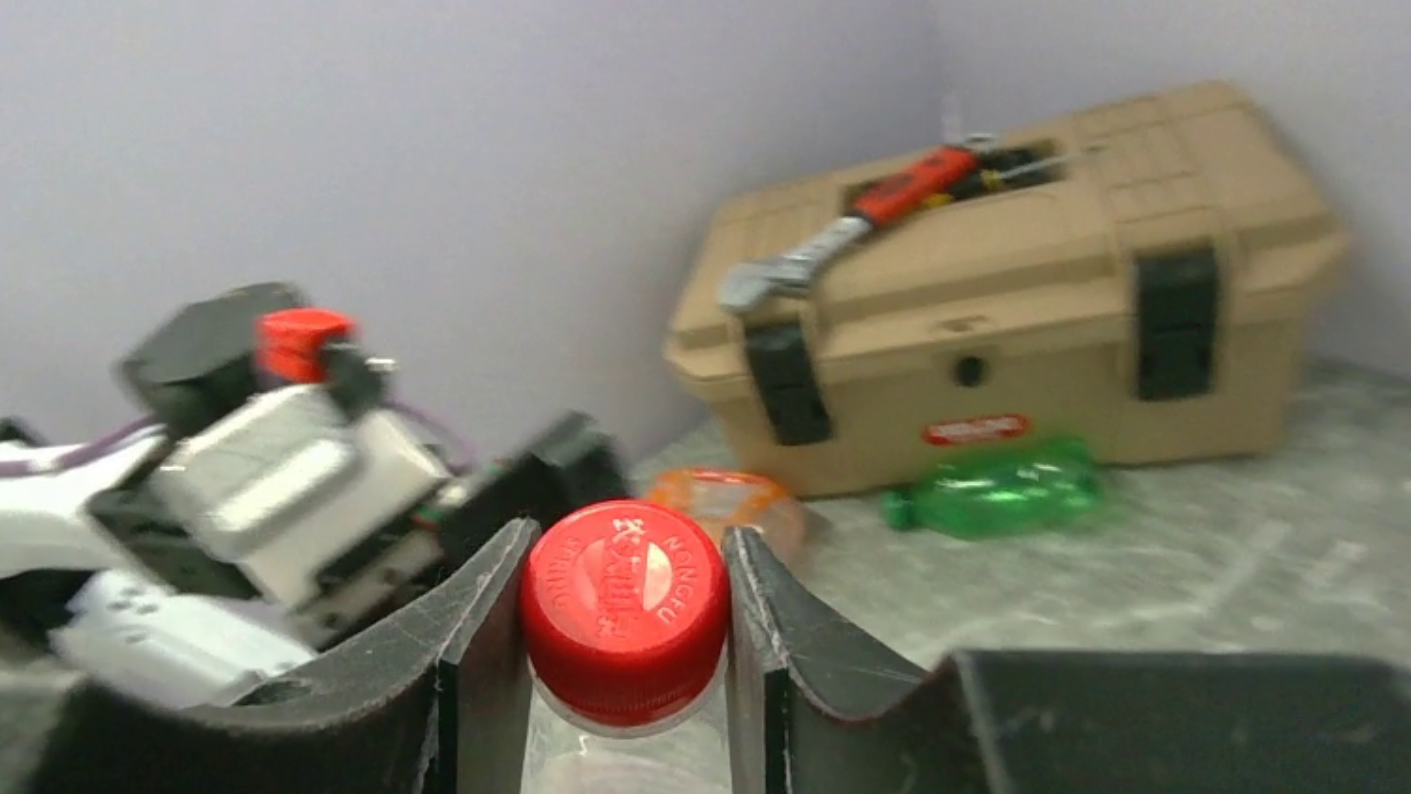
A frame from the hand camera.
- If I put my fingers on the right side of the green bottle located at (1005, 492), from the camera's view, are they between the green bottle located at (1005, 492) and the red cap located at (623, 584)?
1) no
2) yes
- 1
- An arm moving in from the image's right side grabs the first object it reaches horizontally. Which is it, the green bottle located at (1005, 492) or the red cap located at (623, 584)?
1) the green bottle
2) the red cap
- 1
